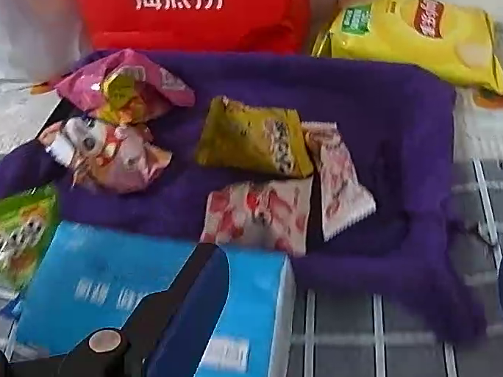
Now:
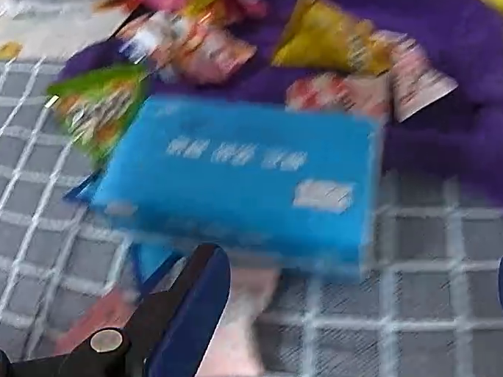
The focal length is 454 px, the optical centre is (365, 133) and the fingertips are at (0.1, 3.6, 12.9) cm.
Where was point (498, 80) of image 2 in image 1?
[433, 185]
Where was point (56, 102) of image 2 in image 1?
out of view
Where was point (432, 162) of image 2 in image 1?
[354, 286]
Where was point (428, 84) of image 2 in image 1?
[350, 197]
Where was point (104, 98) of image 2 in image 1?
[18, 227]
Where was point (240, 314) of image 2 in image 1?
out of view
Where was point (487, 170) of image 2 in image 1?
[417, 292]
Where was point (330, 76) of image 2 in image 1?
[248, 187]
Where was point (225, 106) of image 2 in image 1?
[131, 241]
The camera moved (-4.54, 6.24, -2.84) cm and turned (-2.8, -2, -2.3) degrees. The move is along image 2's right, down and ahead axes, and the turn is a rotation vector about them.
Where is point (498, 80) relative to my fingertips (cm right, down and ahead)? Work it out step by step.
Same point in image 1: (433, 185)
Lens distortion: small
Without the rotation = (433, 185) rotated by (2.8, 2, 2.3) degrees = (447, 166)
Parallax in y = 166 - 80 = 86 px
Pixels from centre = 166 - 133 = 33 px
Depth = (focal length × move down - pixels from centre × move ahead) / parallax = (454 × 6.24 - 33 × (-2.84)) / 86 = (2832.96 - (-93.72)) / 86 = 2926.68 / 86 = 34.0 cm
Right of the camera ≈ 10.3 cm
Down from the camera ≈ -4.1 cm
Offset = (right, down, depth) - fingertips = (10.3, -4.1, 34.0) - (0.1, 3.6, 12.9) = (10.2, -7.7, 21.1) cm
Between the fingers? no
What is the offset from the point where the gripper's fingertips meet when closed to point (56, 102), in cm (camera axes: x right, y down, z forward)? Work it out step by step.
Same point in image 1: out of view, so can't triangulate
Depth by eye ≈ 24.5 cm
Right of the camera ≈ -20.1 cm
Down from the camera ≈ -2.0 cm
Offset = (right, down, depth) - fingertips = (-20.1, -2.0, 24.5) - (0.1, 3.6, 12.9) = (-20.2, -5.6, 11.6) cm
Between the fingers? no
